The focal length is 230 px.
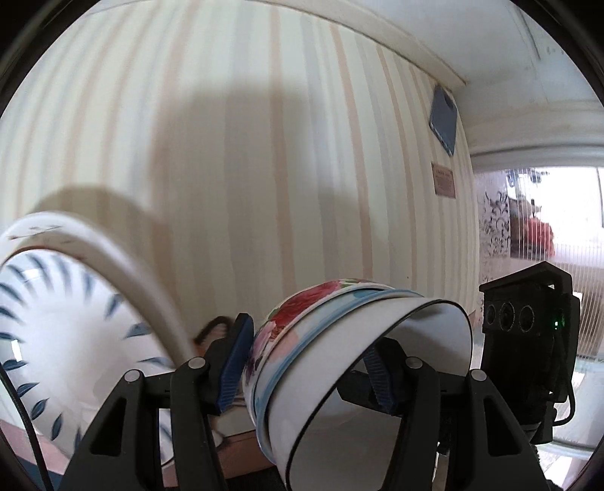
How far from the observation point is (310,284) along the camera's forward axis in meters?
0.193

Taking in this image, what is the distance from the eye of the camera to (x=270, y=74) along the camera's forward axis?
15.7 centimetres

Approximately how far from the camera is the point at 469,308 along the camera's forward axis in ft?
1.228

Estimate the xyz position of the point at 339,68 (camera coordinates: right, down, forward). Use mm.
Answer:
(39, -205, 189)

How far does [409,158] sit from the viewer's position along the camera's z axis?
24.6 centimetres

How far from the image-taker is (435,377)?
0.061 metres

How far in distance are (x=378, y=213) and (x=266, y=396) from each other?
0.199 meters

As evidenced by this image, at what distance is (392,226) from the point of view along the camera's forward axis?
0.235 meters

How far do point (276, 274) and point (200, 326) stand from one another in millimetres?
70

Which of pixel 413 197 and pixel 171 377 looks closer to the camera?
pixel 171 377

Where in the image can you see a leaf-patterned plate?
(68,340)

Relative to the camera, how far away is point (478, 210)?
1.425ft

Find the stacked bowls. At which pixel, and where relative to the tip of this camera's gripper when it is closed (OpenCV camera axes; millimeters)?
(339,362), offset (11, -3, -67)

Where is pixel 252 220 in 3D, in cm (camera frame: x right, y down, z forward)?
(-3.7, -2.6, 16.5)

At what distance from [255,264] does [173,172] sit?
0.091m

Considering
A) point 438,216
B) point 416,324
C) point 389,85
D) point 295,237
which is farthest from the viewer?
point 438,216

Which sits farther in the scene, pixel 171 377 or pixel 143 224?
pixel 143 224

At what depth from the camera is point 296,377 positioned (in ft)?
0.226

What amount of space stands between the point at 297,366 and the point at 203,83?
19.9 cm
